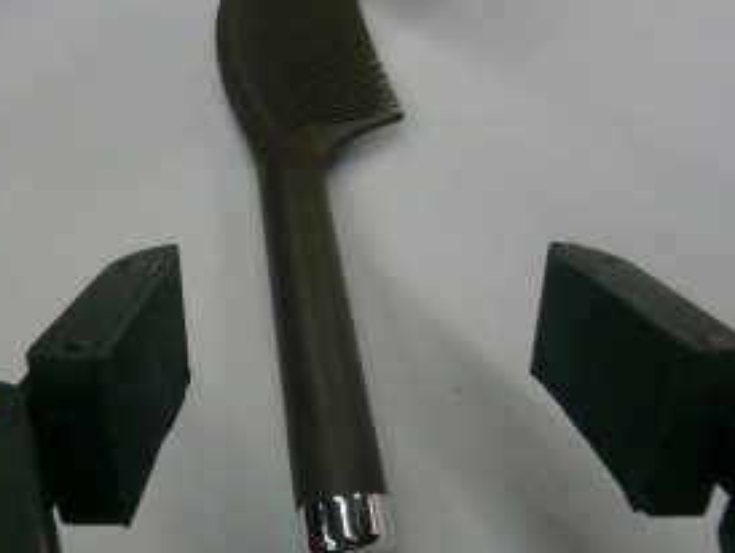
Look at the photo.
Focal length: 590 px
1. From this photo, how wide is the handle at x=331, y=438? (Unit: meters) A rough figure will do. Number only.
0.02
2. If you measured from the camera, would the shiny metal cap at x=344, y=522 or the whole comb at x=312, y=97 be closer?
shiny metal cap
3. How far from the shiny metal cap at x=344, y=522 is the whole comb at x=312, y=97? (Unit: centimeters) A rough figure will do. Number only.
12
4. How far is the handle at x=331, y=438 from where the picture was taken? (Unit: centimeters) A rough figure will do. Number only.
12
